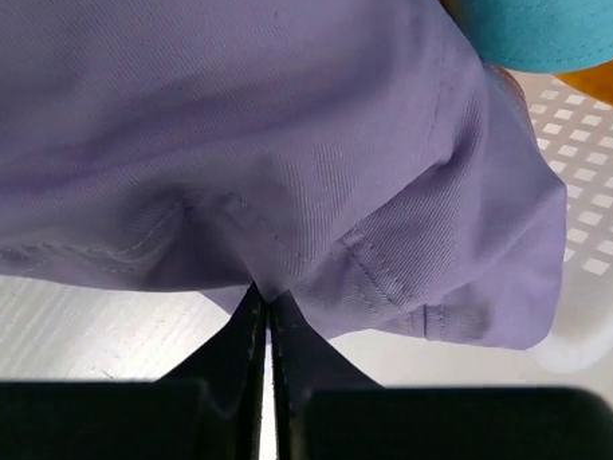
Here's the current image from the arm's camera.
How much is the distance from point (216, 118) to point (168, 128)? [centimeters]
About 1 centimeter.

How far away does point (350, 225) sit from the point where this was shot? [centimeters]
About 12 centimeters.

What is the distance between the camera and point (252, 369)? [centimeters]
About 9 centimeters.

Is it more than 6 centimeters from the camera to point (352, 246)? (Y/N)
Y.

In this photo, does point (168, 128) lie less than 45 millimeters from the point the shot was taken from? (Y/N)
N.

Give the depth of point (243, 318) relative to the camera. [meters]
About 0.11 meters.

